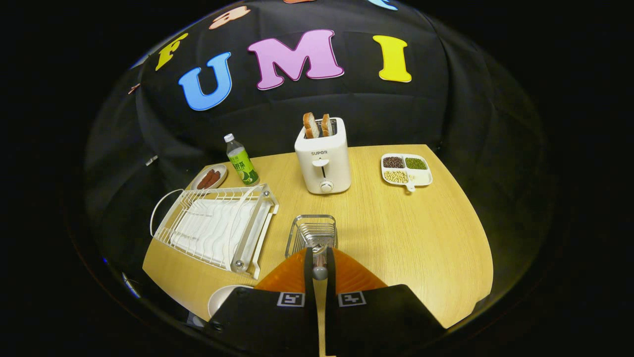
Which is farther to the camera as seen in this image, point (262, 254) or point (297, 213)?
point (297, 213)

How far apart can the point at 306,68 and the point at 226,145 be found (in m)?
0.570

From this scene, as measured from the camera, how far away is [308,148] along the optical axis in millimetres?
341

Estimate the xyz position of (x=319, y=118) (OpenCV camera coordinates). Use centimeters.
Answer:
(-0.6, -31.5, 62.0)

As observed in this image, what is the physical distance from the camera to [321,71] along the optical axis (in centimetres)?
47.2

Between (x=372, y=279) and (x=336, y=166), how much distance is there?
30.8 centimetres

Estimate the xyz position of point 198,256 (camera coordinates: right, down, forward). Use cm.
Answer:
(-33.6, 22.5, 30.3)

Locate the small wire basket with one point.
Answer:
[312, 230]

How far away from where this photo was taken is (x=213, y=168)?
0.670 meters

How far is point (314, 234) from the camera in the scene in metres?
0.304

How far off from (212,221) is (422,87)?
1.003 m

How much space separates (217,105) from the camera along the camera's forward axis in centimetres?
54.0

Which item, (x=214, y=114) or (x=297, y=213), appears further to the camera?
(x=214, y=114)

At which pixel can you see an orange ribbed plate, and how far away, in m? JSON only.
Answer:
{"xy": [285, 280], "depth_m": 0.083}

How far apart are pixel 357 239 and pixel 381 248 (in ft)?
0.176

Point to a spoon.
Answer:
(319, 266)

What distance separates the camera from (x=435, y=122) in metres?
0.606

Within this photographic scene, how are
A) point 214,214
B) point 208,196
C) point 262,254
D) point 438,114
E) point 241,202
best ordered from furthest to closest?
point 438,114 > point 208,196 > point 214,214 > point 262,254 > point 241,202

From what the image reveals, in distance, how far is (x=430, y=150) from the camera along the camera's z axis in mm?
518

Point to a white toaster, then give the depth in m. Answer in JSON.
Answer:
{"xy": [323, 158], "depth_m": 0.350}

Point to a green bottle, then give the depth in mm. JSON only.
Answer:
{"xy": [242, 161], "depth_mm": 458}

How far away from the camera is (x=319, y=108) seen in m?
0.588

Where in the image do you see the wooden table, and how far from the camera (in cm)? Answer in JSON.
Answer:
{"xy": [421, 238], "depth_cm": 27.2}
